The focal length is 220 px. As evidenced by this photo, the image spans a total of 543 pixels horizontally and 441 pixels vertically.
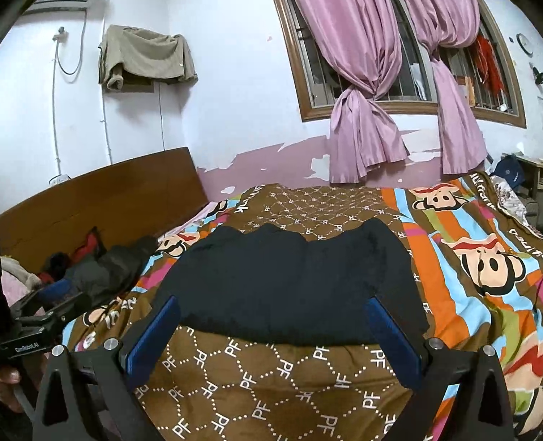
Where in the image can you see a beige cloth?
(146, 56)

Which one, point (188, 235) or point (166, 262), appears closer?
point (166, 262)

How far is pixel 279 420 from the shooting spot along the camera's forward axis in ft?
0.744

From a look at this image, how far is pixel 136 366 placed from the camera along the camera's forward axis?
0.057 metres

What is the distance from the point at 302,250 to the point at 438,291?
12.37 inches

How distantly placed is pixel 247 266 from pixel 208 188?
1.423 metres

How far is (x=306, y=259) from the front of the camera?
1.316 feet

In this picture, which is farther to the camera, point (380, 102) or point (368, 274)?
point (380, 102)

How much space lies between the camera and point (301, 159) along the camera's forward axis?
4.594ft

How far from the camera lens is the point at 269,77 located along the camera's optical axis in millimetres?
1246

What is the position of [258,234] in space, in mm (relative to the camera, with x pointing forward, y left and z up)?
(491, 28, -30)

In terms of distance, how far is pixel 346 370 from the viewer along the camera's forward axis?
0.946 feet

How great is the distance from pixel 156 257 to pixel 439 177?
163.5cm

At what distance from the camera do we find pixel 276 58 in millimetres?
1177

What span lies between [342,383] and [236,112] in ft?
5.121

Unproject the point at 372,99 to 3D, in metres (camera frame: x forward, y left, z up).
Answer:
(1.112, -0.614, 0.752)

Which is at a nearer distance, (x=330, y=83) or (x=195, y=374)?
(x=195, y=374)

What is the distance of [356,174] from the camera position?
1220 mm
